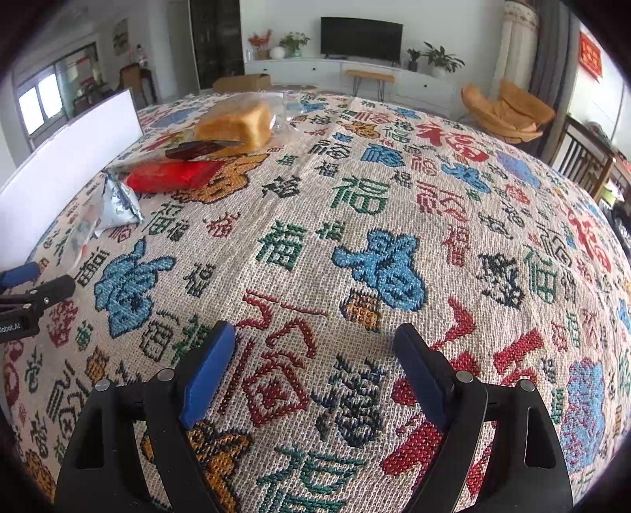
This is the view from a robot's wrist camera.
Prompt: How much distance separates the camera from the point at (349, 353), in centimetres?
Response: 11.1 cm

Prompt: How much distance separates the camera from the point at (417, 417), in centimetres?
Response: 8.9 cm

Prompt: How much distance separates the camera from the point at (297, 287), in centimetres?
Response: 13.4 cm

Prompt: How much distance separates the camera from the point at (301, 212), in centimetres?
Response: 17.1 cm

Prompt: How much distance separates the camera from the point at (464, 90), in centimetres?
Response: 119.6 cm

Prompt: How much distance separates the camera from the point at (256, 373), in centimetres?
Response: 10.4 cm

